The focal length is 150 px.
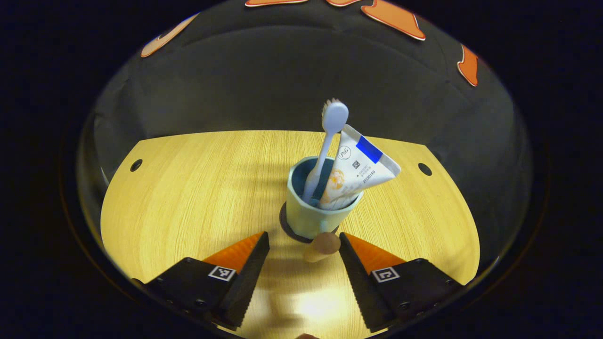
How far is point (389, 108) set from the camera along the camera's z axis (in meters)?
0.293

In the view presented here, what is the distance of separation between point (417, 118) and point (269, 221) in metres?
0.459

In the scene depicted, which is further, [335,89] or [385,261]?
[335,89]

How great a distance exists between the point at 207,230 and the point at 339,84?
379 mm

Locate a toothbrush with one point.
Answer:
(325, 150)

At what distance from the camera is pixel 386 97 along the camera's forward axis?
26.4cm

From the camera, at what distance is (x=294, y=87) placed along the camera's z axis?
0.823 feet

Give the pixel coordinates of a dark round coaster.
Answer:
(285, 226)

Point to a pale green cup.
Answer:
[316, 207]

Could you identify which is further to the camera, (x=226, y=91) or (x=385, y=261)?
(x=226, y=91)

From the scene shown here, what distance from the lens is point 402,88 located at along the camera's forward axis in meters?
0.234

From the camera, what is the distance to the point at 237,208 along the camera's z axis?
0.735 ft

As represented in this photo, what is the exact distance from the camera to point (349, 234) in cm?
14.0

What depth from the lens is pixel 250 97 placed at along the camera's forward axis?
26.5 centimetres

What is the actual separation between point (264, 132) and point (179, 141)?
0.261m

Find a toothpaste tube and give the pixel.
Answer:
(355, 169)

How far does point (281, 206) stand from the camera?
0.772 feet

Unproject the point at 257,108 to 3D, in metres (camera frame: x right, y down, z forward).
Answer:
(-0.097, -0.160, 0.294)

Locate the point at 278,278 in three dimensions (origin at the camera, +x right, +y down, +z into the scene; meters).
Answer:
(-0.032, 0.162, 0.154)

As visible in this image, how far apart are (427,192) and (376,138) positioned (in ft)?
0.727

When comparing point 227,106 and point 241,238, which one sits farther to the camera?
point 227,106
